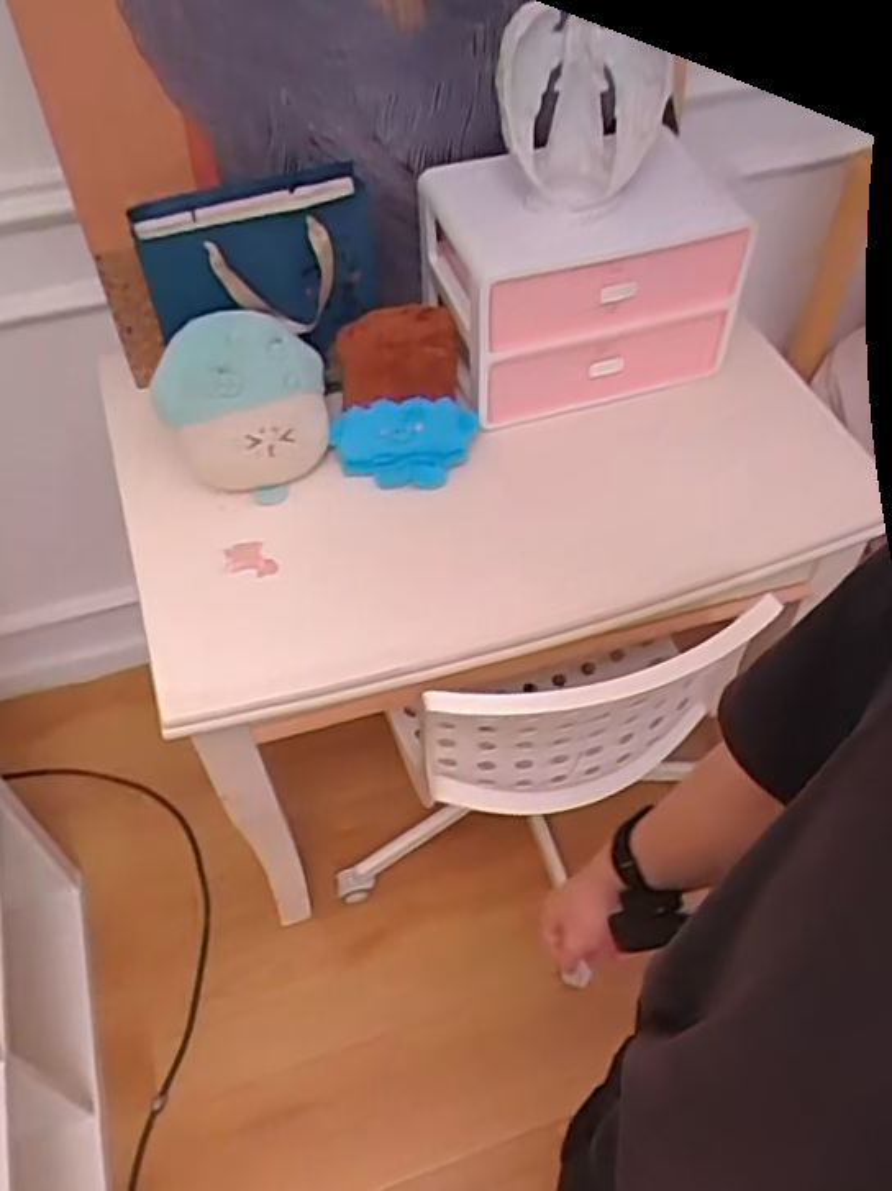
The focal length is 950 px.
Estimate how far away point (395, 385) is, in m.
1.12
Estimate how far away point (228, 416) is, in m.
1.06
